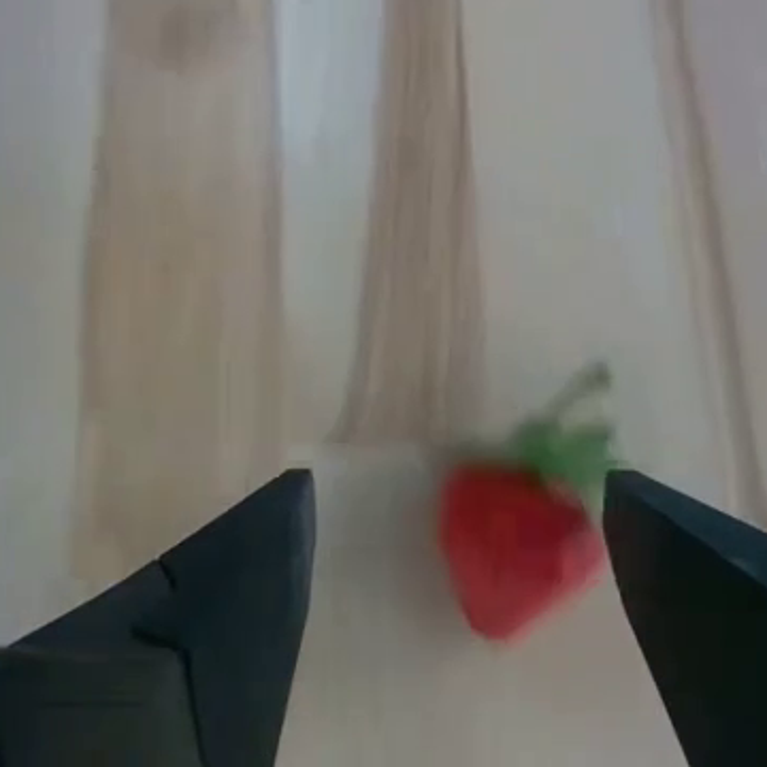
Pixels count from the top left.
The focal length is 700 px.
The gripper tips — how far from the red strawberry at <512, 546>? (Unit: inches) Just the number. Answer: 1.0
